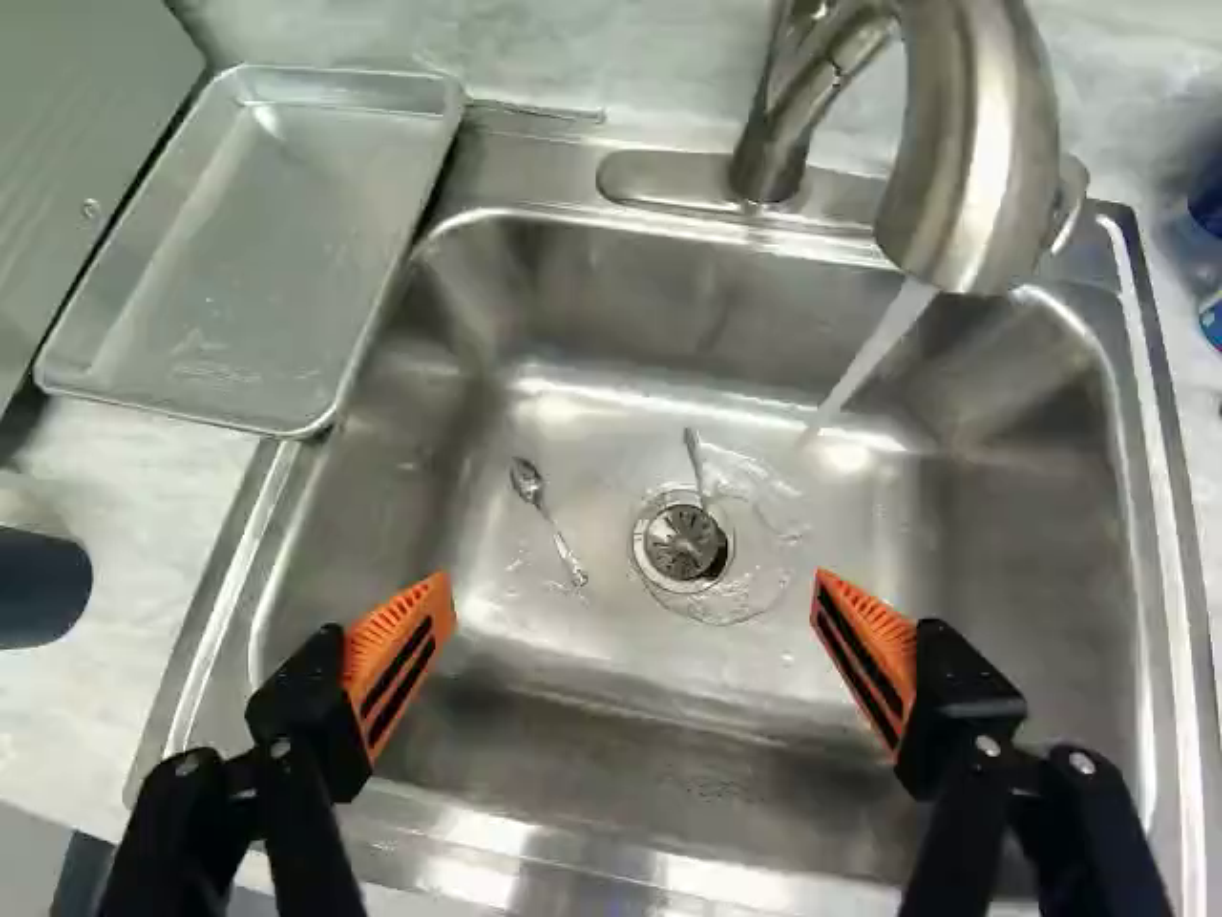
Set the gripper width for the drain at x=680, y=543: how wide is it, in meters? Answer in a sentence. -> From the image, the width of the drain at x=680, y=543 is estimated at 0.108 m.
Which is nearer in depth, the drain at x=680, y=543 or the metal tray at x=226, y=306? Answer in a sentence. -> Of the drain at x=680, y=543 and the metal tray at x=226, y=306, the lower depth value goes to the metal tray.
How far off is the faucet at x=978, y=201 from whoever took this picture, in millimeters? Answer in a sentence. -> The faucet at x=978, y=201 appears at a camera distance of 133 mm.
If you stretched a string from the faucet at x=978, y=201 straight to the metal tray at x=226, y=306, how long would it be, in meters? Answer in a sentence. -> The estimated distance from the metal tray at x=226, y=306 to the faucet at x=978, y=201 is 0.460 m.
